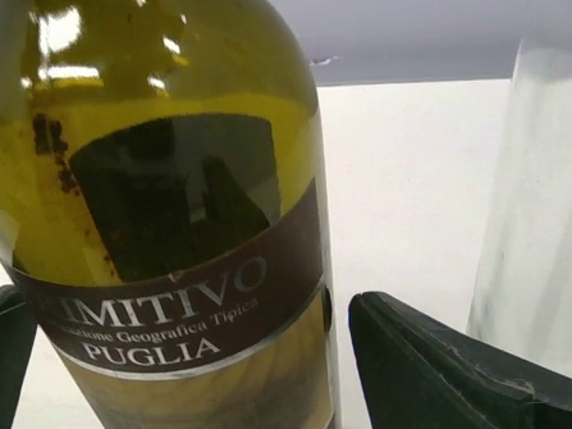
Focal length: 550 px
- the PUGLIA label at column 173, row 304 depth: 0.10 m.
- more distant of pixel column 3, row 5 / pixel column 335, row 252: Pixel column 335, row 252.
- the PUGLIA label at column 173, row 304 / pixel column 335, row 252 distance: 0.24 m.
- pixel column 286, row 4 camera distance: 0.47 m.
- estimated depth of pixel column 138, row 291: 0.10 m.
